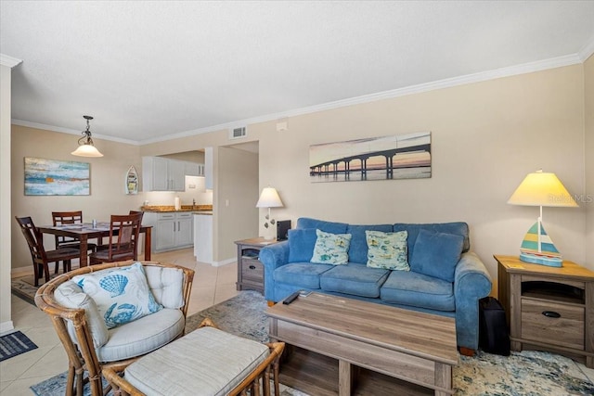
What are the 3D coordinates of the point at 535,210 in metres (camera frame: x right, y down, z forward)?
(2.27, 0.12, 2.60)

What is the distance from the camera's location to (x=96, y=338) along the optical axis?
1410 millimetres

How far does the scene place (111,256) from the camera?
354cm

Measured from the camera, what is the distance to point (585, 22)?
2.01 metres

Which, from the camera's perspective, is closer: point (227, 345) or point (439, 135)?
point (227, 345)

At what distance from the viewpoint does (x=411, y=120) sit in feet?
10.3

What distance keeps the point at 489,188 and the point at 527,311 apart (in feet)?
3.89

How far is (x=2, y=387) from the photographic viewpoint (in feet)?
5.78

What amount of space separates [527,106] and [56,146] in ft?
22.5

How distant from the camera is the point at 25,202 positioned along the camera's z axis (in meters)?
4.47

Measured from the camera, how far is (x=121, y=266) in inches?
74.6

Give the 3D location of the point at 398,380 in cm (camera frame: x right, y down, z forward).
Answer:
(64, 116, 173)

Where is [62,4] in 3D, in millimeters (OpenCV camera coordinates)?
(-1552, -1285, 1806)

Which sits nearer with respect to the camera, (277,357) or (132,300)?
(277,357)

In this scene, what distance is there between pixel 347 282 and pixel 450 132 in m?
1.96

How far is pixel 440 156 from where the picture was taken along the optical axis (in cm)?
300

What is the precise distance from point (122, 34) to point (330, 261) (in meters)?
2.74

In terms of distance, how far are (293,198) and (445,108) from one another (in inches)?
85.7

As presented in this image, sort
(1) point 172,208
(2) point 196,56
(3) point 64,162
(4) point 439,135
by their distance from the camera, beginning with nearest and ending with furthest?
(2) point 196,56
(4) point 439,135
(3) point 64,162
(1) point 172,208

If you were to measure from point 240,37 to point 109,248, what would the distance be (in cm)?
332

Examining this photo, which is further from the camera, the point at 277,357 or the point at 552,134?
the point at 552,134

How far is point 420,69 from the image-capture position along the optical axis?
2.70 metres

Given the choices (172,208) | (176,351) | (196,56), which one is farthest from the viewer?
(172,208)
